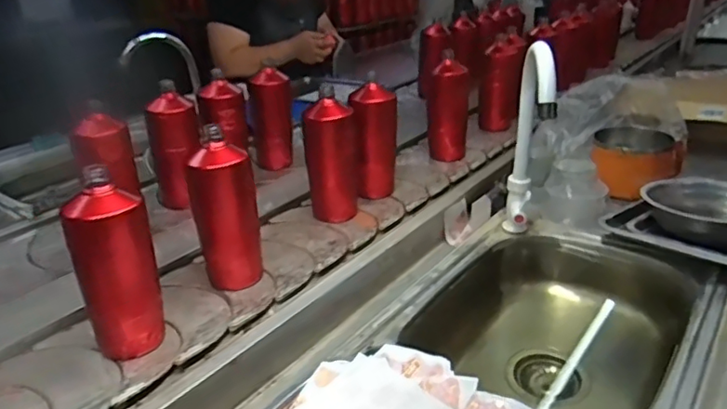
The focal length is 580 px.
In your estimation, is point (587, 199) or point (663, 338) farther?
point (587, 199)

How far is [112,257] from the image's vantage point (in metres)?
0.61

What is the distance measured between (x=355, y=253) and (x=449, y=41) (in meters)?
0.92

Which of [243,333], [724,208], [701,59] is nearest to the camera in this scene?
[243,333]

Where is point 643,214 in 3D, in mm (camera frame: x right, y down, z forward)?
(434, 15, 897)

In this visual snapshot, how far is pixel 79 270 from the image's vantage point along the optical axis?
61.9 cm

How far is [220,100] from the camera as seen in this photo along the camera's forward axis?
103.3 cm

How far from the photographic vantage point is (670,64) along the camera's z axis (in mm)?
2089

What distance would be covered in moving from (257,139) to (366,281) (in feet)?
1.60

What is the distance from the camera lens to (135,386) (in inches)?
23.77

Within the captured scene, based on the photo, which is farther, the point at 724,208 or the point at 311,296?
the point at 724,208

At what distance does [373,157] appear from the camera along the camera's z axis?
1.02 metres

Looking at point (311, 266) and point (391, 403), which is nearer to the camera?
point (391, 403)

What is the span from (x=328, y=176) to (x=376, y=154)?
0.13m

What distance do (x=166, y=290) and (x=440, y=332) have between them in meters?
0.51

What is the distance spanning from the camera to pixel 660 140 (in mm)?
1064

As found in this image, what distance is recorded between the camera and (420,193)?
105.4 cm

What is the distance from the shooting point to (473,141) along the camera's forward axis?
1.28 metres

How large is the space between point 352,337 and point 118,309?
27.2cm

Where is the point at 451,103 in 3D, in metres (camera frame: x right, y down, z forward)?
(0.178, -0.205, 1.174)

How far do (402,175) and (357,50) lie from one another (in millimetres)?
1571

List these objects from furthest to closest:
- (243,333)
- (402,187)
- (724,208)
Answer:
(402,187), (724,208), (243,333)

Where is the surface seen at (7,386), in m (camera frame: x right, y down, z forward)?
(-0.390, 0.199, 0.633)
